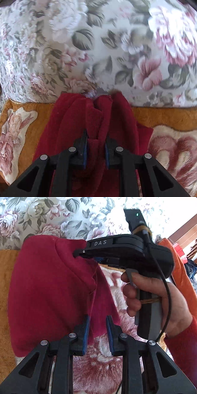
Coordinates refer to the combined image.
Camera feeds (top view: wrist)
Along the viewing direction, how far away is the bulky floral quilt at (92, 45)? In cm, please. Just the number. 15.6
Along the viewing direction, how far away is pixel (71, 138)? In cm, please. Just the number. 10.6
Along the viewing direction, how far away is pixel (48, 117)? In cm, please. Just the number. 26.9
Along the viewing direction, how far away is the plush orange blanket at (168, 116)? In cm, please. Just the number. 16.4
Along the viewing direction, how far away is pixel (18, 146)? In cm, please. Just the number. 22.2
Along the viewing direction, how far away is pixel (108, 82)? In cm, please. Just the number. 18.9
